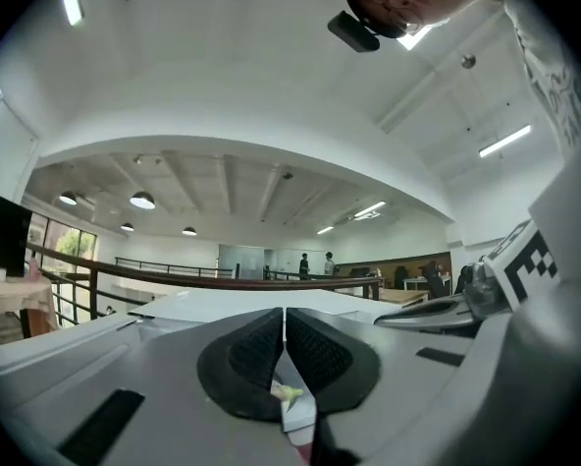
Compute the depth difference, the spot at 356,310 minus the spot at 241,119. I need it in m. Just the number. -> -1.04
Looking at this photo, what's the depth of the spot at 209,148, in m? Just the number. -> 1.25
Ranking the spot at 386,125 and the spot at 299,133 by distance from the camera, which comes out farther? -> spot at 386,125
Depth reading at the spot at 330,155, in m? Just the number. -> 1.53
